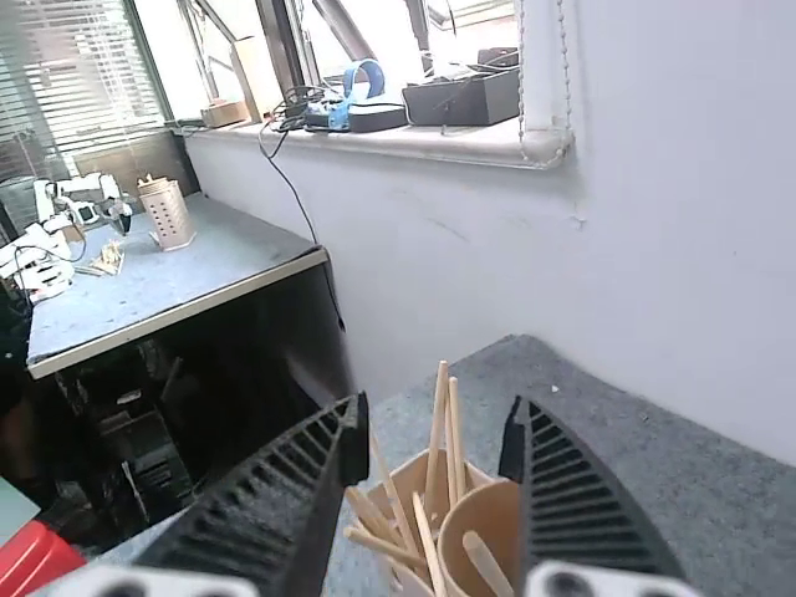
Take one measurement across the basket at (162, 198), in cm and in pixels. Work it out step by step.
Physical size ~ 9.4 cm
Opposite edges: (151, 217), (184, 204)
Apparent size = sqrt((184 - 151)**2 + (217 - 204)**2) = 35 px
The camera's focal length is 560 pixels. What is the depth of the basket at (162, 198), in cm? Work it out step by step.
Depth = focal length * physical size / apparent size = 560 * 9.4 / 35 = 150.4 cm
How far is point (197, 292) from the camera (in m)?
1.224
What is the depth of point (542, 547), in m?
0.081
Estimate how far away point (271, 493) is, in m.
0.094
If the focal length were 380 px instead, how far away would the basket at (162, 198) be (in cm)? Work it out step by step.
Depth = focal length * physical size / apparent size = 380 * 9.4 / 35 = 102.1 cm
